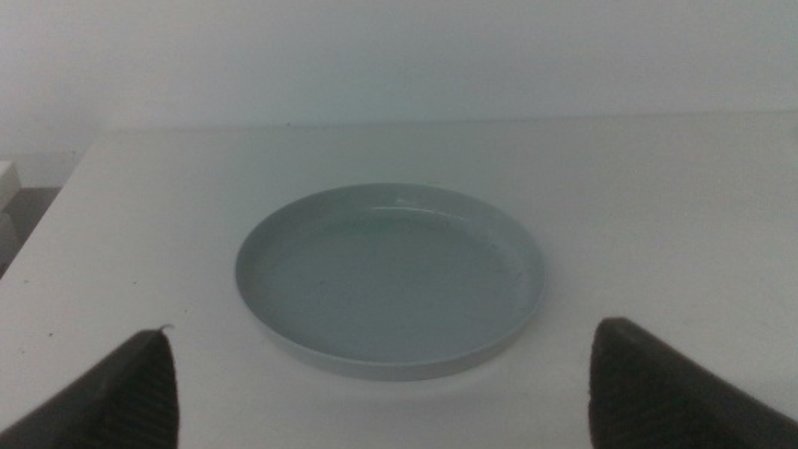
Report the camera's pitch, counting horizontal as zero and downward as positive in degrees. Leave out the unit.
32
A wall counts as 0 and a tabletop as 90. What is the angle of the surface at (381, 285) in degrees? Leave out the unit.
89
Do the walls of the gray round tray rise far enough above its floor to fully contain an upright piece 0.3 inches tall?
Yes.
